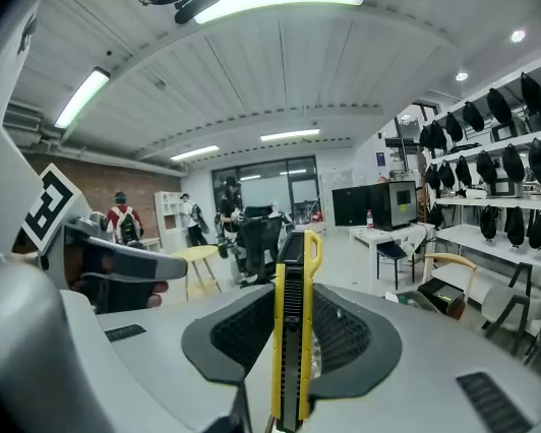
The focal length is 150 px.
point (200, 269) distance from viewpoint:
2.89 m.
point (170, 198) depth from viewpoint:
4.26 m.
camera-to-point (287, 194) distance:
4.49 m.
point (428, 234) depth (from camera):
1.05 m.
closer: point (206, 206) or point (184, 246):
Point (184, 246).
